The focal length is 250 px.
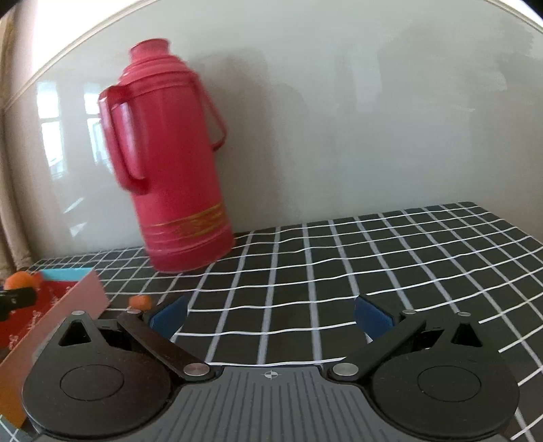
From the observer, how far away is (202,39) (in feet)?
1.190

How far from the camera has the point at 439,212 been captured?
1.297 ft

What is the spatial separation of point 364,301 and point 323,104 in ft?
1.275

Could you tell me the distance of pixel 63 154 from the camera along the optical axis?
1.506 feet

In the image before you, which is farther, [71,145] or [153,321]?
[71,145]

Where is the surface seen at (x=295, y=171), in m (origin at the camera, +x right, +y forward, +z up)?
(0.047, 0.445, 0.112)

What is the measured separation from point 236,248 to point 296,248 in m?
0.100

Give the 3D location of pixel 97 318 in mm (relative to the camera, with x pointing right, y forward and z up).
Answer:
(-228, 267, -110)

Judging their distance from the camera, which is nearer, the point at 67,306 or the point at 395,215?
the point at 67,306

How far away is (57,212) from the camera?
518 millimetres

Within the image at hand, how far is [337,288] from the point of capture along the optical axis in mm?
268

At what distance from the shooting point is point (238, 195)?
467 millimetres

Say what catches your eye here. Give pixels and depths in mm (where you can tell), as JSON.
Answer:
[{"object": "box", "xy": [51, 320]}, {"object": "black checked cloth", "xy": [373, 265], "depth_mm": 293}]

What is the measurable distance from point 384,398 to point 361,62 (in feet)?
1.612

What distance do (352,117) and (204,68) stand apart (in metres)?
0.286

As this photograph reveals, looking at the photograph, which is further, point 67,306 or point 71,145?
point 71,145

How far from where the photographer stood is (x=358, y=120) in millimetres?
402

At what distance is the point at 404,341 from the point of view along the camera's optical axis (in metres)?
0.066
